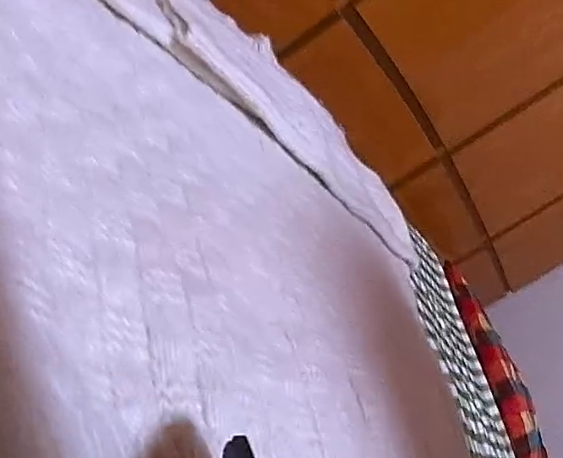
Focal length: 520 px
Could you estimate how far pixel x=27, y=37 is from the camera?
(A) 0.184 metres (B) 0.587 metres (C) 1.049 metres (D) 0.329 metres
(A) 0.184 metres
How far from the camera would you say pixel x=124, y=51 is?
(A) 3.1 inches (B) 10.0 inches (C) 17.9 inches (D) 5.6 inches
(B) 10.0 inches
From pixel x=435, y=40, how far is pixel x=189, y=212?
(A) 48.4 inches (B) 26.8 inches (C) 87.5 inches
(B) 26.8 inches
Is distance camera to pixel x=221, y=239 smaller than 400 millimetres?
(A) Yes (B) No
(A) Yes
